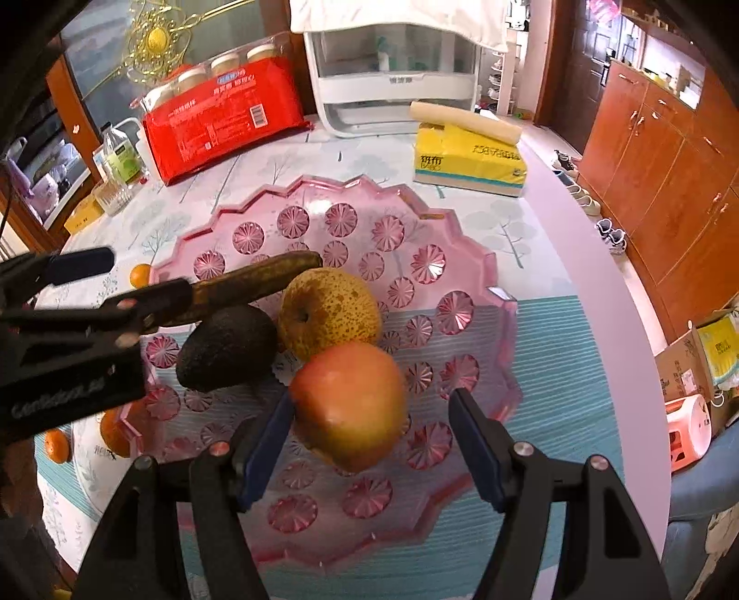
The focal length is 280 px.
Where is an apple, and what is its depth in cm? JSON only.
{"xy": [351, 402], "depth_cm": 11.2}
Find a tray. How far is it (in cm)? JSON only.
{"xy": [324, 545], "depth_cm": 9.8}
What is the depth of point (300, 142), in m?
0.398
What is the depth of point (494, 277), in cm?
15.8
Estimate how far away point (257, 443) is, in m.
0.078
